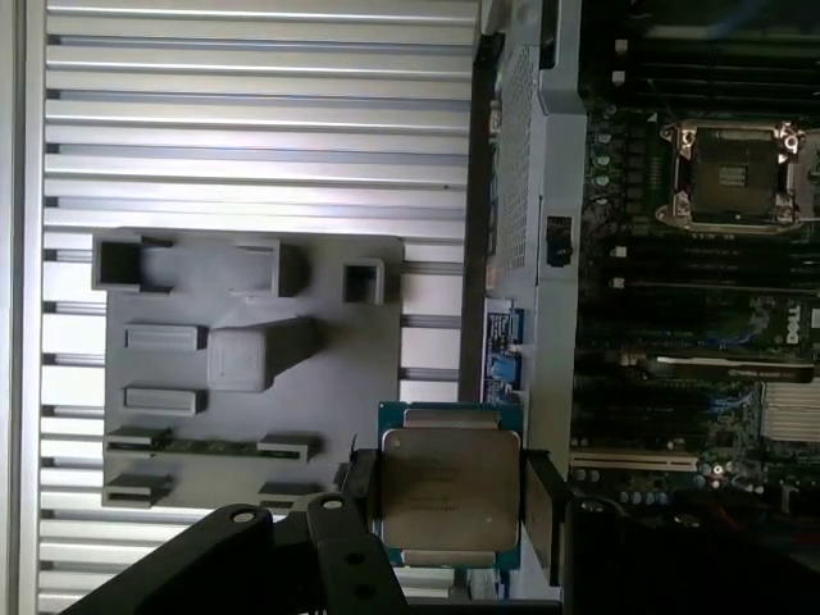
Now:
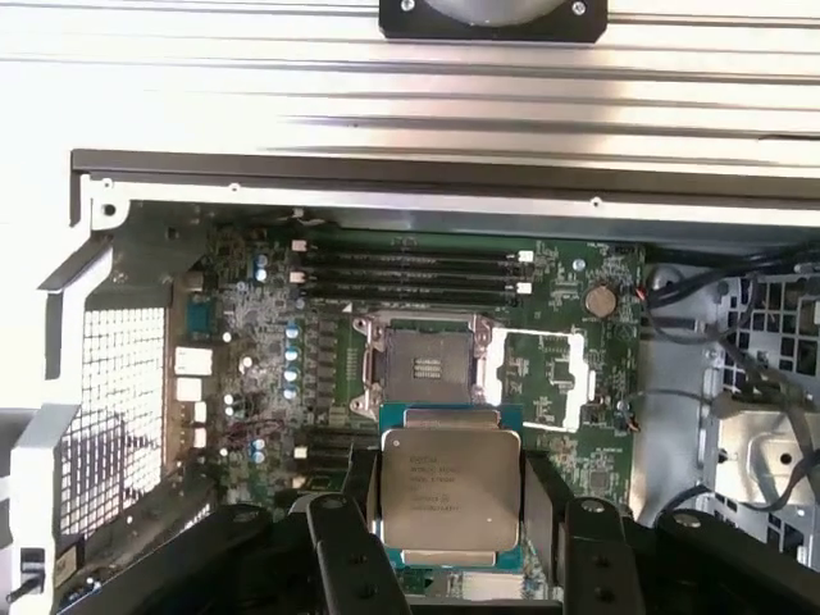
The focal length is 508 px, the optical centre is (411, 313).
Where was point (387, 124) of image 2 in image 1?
out of view
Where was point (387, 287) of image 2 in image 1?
[694, 95]
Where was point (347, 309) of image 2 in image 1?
[653, 119]
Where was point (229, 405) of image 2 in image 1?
hidden
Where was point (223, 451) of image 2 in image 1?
hidden
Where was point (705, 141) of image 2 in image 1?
out of view
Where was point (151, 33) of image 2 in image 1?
out of view
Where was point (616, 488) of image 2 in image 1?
out of view
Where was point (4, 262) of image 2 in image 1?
[283, 82]
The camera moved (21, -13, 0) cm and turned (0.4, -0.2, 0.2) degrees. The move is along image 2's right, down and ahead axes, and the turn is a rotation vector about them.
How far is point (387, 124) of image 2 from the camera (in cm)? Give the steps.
Match in image 1: out of view, so can't triangulate
Depth by eye ≈ 35.6 cm
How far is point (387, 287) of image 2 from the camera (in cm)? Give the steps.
Match in image 1: (694, 95)
Lens distortion: small
Without the rotation = (694, 95) rotated by (-0.4, 0.2, -0.2) degrees = (695, 98)
Disparity in x = 695 - 387 = 308 px
Pixels from centre = 695 - 411 = 284 px
Depth = (focal length * move right - pixels from centre * move ahead) / disparity = (508 * 21 - 284 * 0) / 308 = (10668 - 0) / 308 = 10668 / 308 = 34.6 cm
